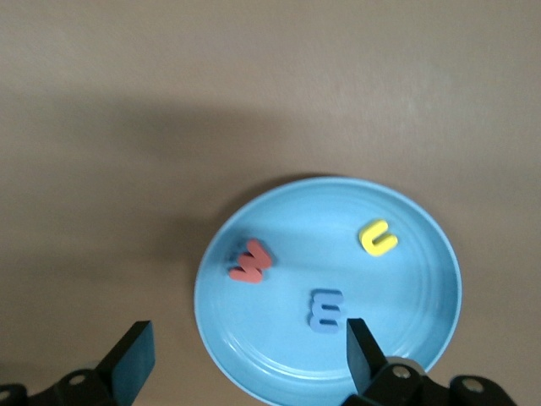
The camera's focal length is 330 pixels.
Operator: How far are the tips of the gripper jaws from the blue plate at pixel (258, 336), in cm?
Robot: About 11.8 centimeters.
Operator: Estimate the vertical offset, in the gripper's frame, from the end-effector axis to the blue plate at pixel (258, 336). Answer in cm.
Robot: 6.2 centimeters down.
